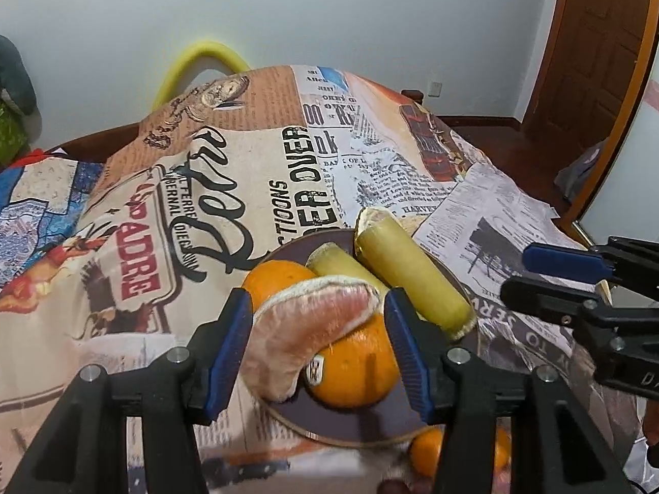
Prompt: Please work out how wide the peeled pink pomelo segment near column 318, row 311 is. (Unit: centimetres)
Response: About 4.1 cm, judging by the image.

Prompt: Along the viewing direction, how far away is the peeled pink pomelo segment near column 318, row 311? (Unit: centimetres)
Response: The camera is 16.5 cm from the peeled pink pomelo segment near column 318, row 311.

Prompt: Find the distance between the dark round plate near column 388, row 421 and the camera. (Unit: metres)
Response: That's 0.174 m.

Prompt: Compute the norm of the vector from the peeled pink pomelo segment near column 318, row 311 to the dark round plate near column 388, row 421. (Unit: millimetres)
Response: Approximately 99 mm.

